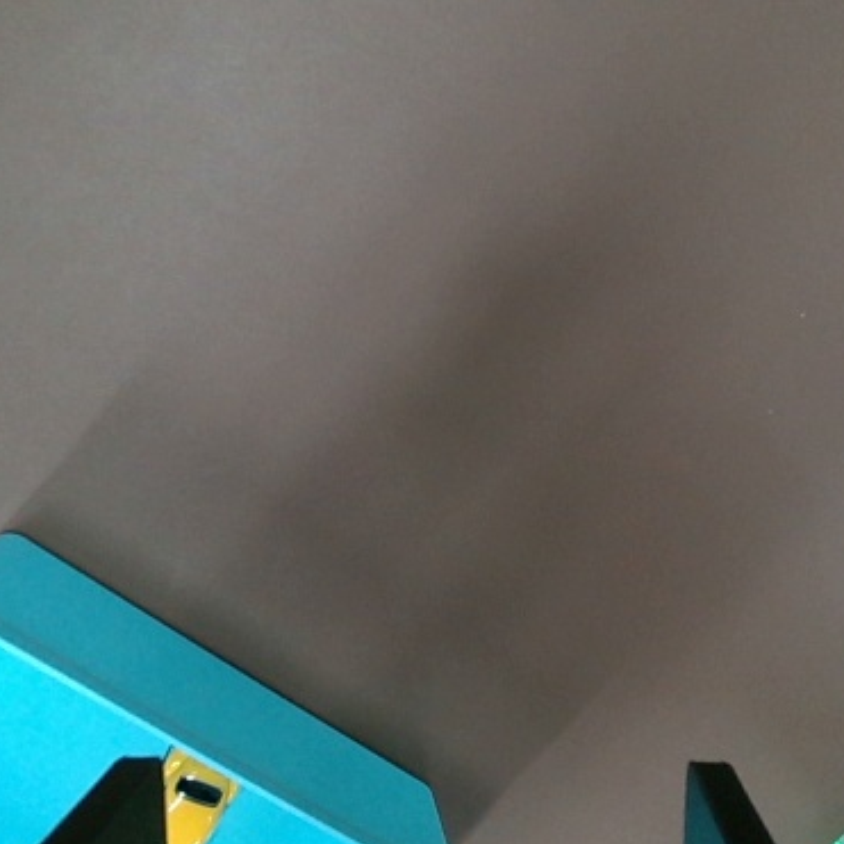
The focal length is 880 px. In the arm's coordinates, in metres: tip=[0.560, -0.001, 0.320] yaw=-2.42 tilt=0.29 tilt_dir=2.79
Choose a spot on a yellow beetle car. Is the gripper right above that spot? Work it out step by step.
Yellow beetle car: pixel (192, 820)
Where the gripper would land: (378, 362)
Error right in the image ≈ -0.118 m
Error up in the image ≈ -0.243 m
Image right, in the arm's axes = (cos(yaw), sin(yaw)) = (cos(-2.42), sin(-2.42)) = (-0.751, -0.661)
Image up, in the arm's axes = (-sin(yaw), cos(yaw)) = (0.661, -0.751)
Move = error right · image right + error up · image up = -0.118 · (-0.751, -0.661) + (-0.243) · (0.661, -0.751) = (-0.072, 0.260) m
New position = tip + move = (0.560, -0.001) + (-0.072, 0.260) = (0.488, 0.259) m
Distance to move = √((-0.072)² + 0.260²) = 0.270 m
Lined up (within 0.02 m)? 0.270 ≥ 0.02, so no
